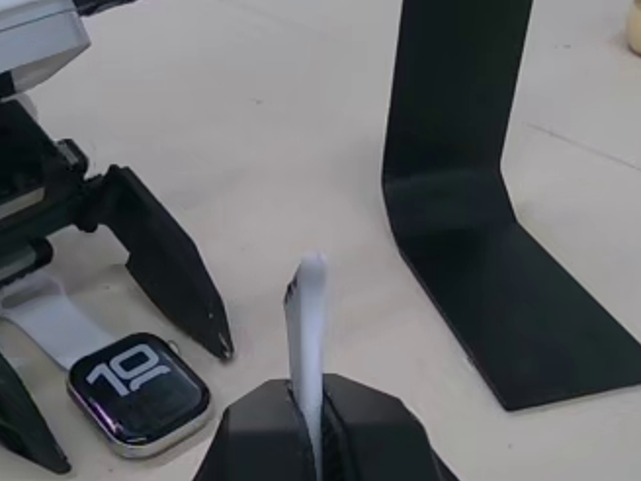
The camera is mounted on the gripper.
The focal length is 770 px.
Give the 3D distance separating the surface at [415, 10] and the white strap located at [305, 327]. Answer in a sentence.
distance from the surface at [415, 10] to the white strap located at [305, 327] is roughly 21.0 centimetres

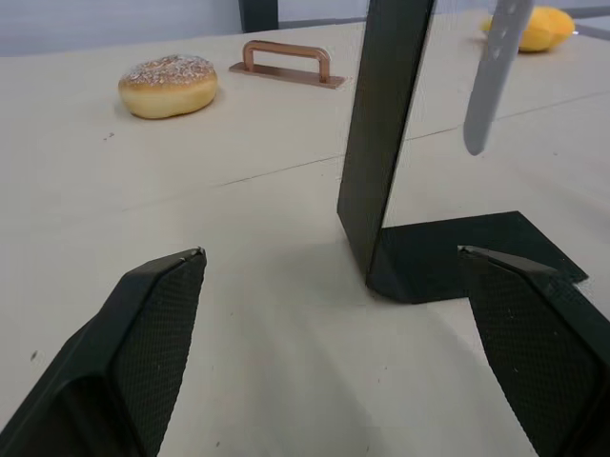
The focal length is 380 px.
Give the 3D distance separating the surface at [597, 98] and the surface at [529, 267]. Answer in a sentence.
distance from the surface at [597, 98] to the surface at [529, 267] is roughly 42.2 centimetres

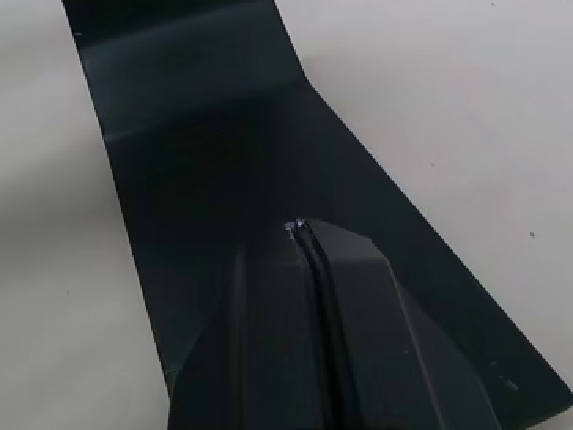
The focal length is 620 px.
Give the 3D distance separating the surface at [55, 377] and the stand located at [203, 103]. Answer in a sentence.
distance from the surface at [55, 377] to the stand located at [203, 103] is roughly 6.9 centimetres

